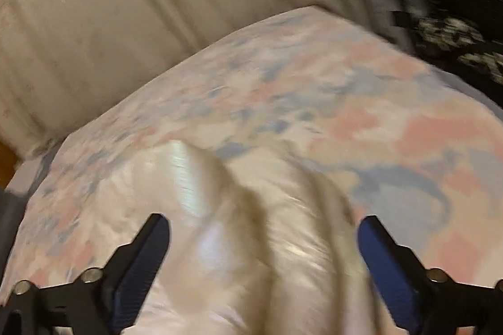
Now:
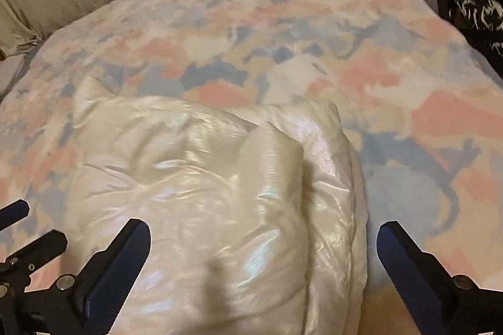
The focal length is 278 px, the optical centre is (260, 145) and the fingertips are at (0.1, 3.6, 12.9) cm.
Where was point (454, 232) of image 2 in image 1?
[451, 223]
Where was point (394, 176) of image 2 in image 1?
[390, 197]
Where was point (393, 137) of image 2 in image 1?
[384, 167]
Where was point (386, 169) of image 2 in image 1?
[382, 194]
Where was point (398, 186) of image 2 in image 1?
[394, 203]
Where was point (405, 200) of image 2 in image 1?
[403, 212]
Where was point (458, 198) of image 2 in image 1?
[448, 197]
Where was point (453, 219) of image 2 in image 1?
[447, 214]
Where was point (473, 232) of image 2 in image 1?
[467, 218]
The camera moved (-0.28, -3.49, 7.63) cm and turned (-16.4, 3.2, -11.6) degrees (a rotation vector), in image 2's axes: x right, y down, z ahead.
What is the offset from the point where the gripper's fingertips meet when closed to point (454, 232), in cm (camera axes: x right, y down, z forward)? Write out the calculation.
In image 1: (451, 223)
Lens distortion: too large to triangulate
Depth ~ 22.9 cm
Right of the camera ~ 20.3 cm
Down from the camera ~ 9.1 cm
Offset = (right, down, depth) - fingertips = (20.3, 9.1, 22.9) - (0.1, 3.6, 12.9) = (20.2, 5.5, 10.0) cm
Would the fingertips close on that exact spot? no
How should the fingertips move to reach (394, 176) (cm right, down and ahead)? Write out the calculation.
In image 1: (390, 197)
Lens distortion: too large to triangulate
Depth ~ 28.9 cm
Right of the camera ~ 15.2 cm
Down from the camera ~ 3.6 cm
Offset = (right, down, depth) - fingertips = (15.2, 3.6, 28.9) - (0.1, 3.6, 12.9) = (15.1, 0.0, 16.0) cm
Would the fingertips close on that exact spot? no
